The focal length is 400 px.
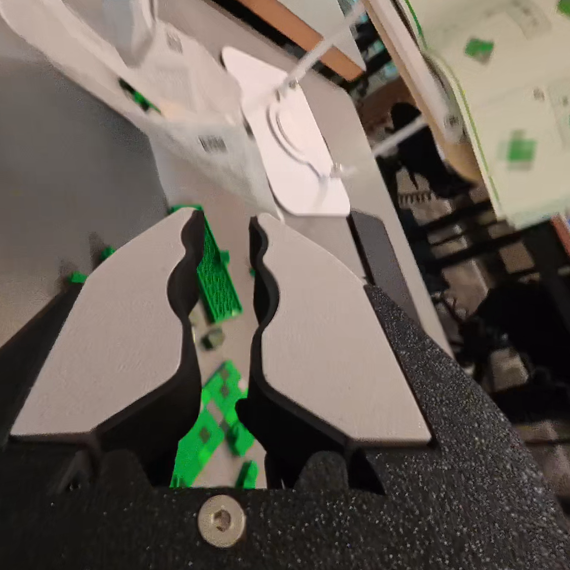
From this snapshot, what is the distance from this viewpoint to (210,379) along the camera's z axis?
274 mm

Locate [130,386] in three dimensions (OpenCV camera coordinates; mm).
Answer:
(-28, 18, 69)

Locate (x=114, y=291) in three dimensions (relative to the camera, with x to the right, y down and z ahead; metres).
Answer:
(-0.039, 0.001, 0.087)

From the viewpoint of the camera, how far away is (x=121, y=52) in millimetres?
171

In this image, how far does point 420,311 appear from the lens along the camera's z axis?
601mm

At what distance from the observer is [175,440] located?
77 mm

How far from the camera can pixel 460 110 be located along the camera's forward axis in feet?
1.144

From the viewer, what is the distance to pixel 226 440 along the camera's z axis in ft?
0.896

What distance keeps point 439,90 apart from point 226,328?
28.5 centimetres

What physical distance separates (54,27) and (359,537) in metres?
0.218

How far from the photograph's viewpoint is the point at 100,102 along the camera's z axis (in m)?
0.280

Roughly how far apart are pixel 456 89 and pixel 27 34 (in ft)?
1.061

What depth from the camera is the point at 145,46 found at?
0.175m

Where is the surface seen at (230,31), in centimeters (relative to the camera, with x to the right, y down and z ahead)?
(-7.1, -32.8, 47.8)

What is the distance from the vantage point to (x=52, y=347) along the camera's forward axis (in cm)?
7.3
